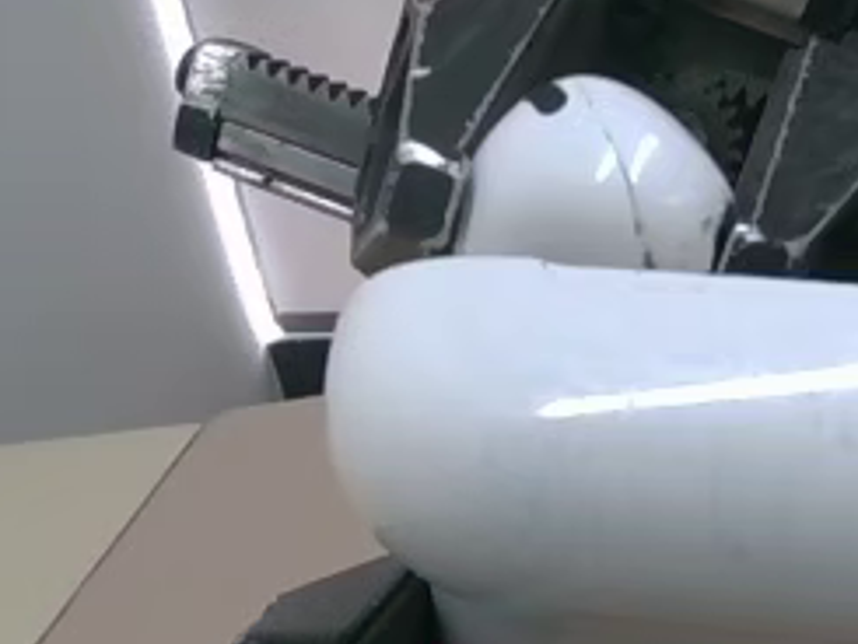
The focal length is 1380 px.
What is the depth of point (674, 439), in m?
0.081
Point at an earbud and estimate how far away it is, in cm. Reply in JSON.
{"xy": [590, 169], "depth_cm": 13.0}
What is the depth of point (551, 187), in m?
0.129
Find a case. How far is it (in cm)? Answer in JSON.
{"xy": [796, 523], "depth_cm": 8.1}
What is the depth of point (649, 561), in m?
0.083
